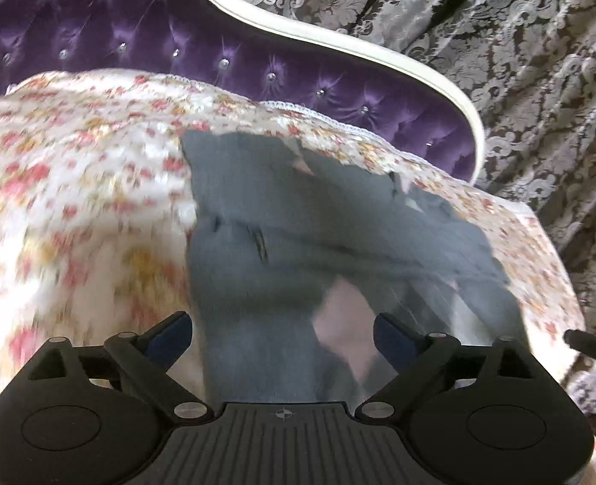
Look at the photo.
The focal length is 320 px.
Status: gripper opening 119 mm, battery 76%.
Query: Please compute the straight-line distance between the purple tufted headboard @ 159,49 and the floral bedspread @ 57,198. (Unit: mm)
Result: 380 mm.
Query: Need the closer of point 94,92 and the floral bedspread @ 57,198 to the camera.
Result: The floral bedspread @ 57,198.
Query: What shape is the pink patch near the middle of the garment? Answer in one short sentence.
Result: The pink patch is diamond-shaped.
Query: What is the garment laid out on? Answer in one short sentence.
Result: It is lying on a bed with a floral cover.
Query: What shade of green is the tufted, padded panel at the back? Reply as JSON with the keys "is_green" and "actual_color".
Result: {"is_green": false, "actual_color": "purple"}
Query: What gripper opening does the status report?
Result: 119 mm
